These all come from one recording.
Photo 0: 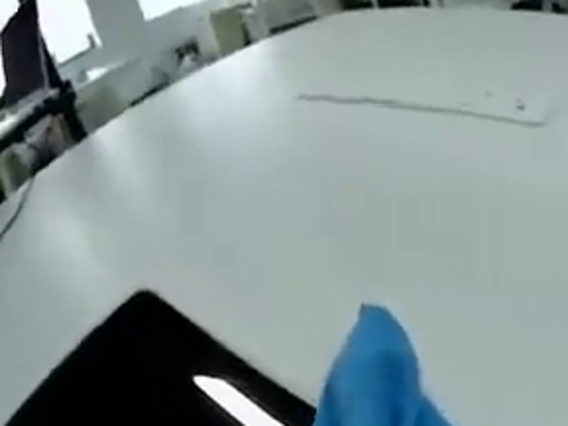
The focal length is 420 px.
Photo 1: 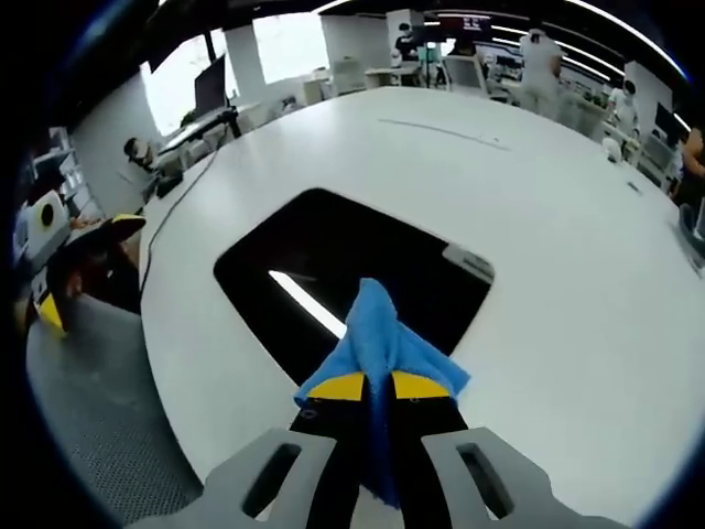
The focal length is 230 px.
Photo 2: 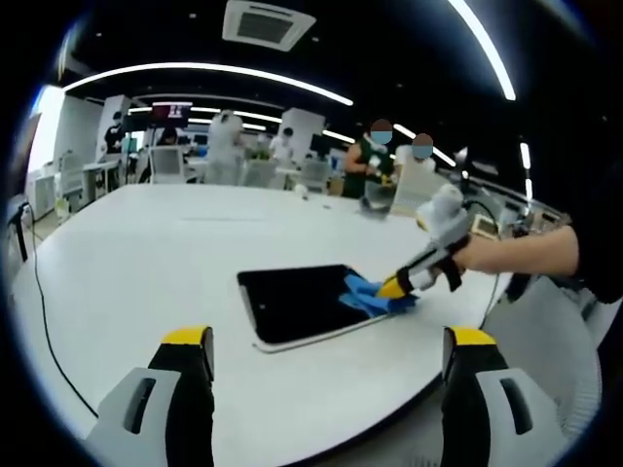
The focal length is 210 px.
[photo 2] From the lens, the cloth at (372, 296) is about 31.4 centimetres away.
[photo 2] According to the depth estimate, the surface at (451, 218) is 23.7 centimetres from the camera.
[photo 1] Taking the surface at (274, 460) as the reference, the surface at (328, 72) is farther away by 276.6 centimetres.
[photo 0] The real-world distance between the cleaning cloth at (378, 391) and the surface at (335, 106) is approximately 37.5 centimetres.
